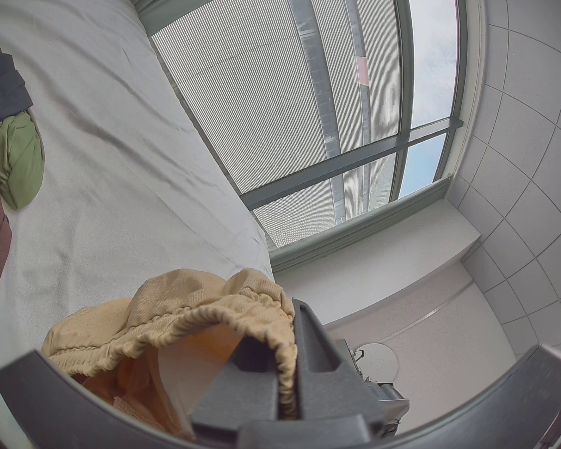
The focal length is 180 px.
Is pixel (x=431, y=208) in excess of 4 m from the lens? Return JSON.
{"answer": false}

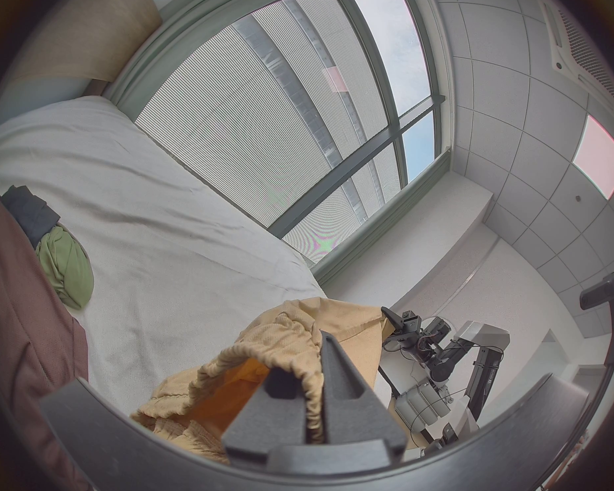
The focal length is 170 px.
Is pixel (x=322, y=215) in excess of 4 m from the lens? Return JSON.
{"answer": false}

